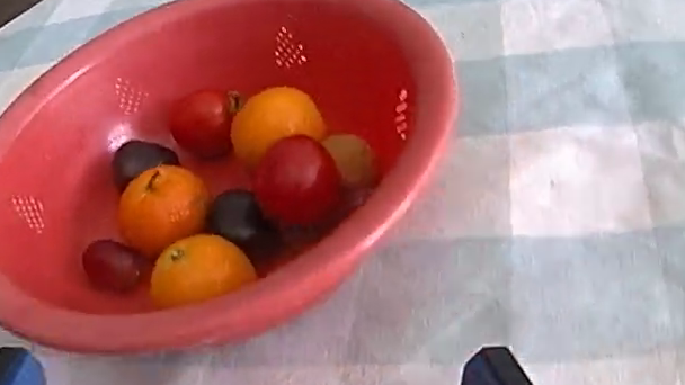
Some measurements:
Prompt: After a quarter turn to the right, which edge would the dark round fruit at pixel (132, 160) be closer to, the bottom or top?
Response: Top.

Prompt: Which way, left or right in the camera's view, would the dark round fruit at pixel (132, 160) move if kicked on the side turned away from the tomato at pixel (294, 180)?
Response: Right.

